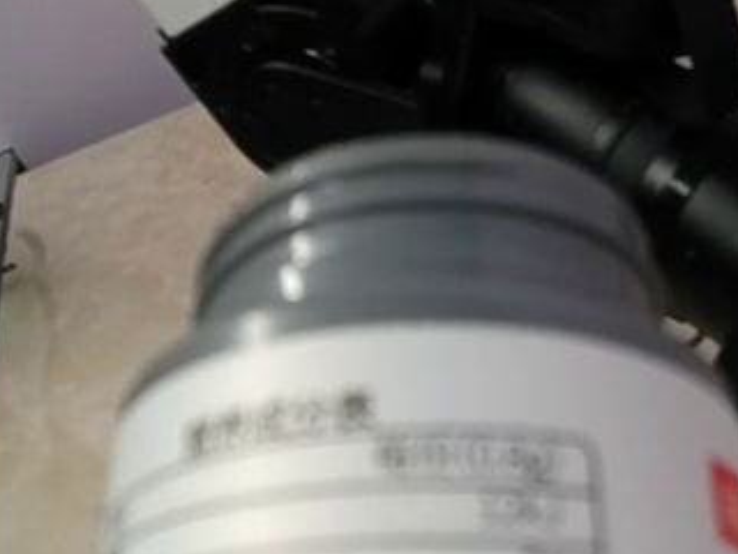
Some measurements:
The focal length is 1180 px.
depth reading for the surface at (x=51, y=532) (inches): 16.3
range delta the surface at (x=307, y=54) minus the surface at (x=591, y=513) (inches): 9.4
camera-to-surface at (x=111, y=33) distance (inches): 28.5
